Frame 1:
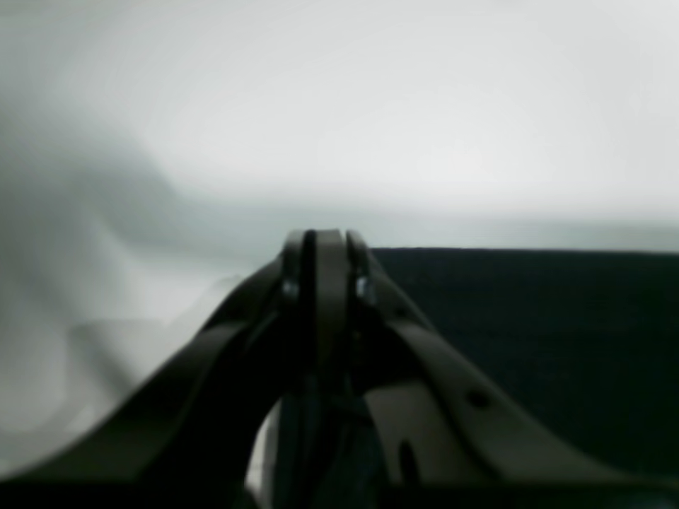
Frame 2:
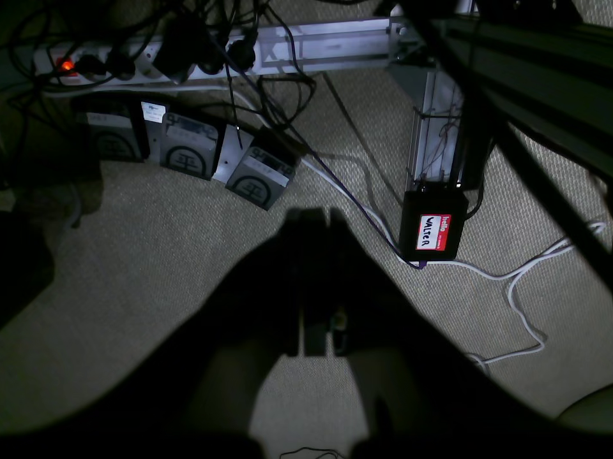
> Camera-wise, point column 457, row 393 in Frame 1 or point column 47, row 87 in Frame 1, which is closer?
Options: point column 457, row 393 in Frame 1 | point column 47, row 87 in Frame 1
point column 457, row 393 in Frame 1
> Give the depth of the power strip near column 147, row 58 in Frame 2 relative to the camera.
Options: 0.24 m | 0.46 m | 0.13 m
0.46 m
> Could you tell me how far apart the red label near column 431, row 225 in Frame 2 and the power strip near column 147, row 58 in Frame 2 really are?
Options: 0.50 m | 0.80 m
0.50 m
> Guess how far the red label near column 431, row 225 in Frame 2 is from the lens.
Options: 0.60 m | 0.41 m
0.60 m
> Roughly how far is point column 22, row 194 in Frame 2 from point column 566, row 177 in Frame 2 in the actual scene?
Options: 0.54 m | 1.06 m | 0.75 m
1.06 m
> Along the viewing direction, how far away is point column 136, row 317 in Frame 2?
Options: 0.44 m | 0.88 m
0.88 m
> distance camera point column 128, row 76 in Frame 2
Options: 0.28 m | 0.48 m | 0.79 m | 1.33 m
0.48 m
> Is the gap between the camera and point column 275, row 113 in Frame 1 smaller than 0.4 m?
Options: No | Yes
Yes
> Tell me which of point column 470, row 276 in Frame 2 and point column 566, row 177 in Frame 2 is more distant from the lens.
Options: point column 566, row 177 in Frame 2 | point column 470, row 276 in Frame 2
point column 470, row 276 in Frame 2
